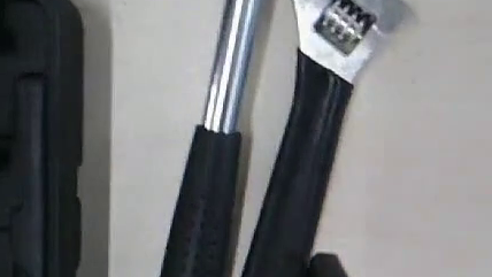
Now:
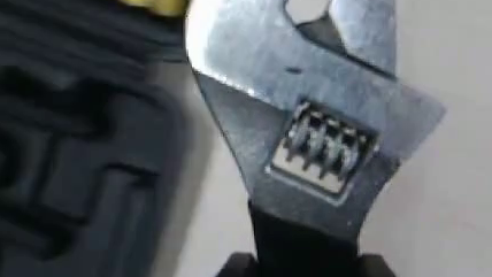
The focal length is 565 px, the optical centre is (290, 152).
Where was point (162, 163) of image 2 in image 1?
[64, 58]
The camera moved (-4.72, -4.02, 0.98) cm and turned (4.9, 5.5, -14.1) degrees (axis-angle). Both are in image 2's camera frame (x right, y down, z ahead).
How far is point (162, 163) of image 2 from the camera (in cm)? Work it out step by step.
Match in image 1: (64, 58)
Lens distortion: small
With the camera's turn undone = (64, 58) rotated by (-4.9, -5.5, 14.1) degrees = (28, 44)
Disparity in x = 28 - 162 = -134 px
Pixels from centre = 28 - 290 = -262 px
Depth = (focal length · move right - pixels from centre · move ahead) / disparity = (565 · (-4.72) - (-262) · 0.98) / (-134) = (-2666.8 - (-256.76)) / (-134) = -2410.04 / (-134) = 18.0 cm
